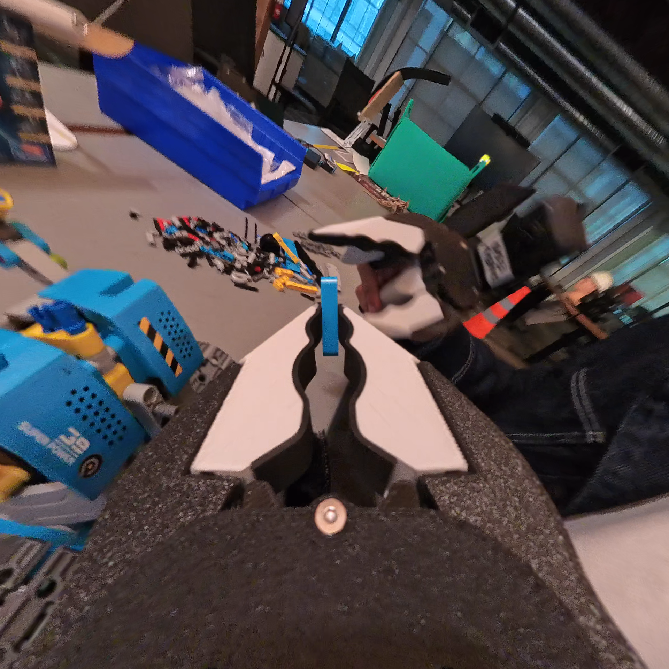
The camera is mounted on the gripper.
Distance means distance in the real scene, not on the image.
How far do you reckon pixel (473,187) is from pixel (4,644)? Reply in plain English. The straight-line distance between pixel (473,187) and pixel (4,644) is 231.3 inches.
Tell me how far into the scene pixel (1,545) sits, measured from the camera. Reply in plain English. From the viewpoint of this photo, pixel (1,545) is 3.9 inches away.
If I'm looking through this camera, how far away is pixel (340,291)? Reply in plain English. Pixel (340,291) lies at roughly 19.4 inches from the camera.
